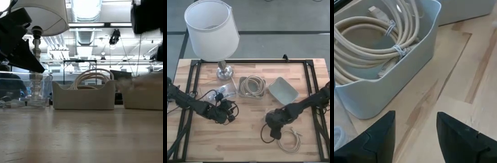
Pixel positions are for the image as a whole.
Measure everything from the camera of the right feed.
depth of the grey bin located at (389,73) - 8 inches
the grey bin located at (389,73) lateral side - Left
